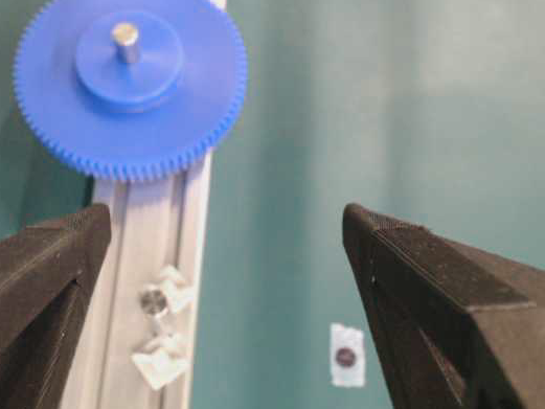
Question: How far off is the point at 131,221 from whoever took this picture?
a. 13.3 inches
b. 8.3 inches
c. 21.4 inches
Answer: a

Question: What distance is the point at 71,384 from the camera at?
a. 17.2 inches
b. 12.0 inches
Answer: b

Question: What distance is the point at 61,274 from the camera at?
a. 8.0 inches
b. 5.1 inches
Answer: b

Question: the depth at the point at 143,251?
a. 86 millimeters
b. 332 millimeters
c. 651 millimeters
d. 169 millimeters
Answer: b

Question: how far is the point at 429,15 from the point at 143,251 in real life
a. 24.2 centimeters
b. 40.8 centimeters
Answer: a

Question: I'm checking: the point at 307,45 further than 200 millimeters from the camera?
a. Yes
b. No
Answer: a

